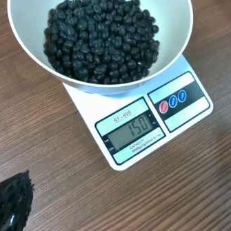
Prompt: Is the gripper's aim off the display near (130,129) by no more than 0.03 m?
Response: no

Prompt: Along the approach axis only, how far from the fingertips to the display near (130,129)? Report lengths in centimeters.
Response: approximately 15.3 cm

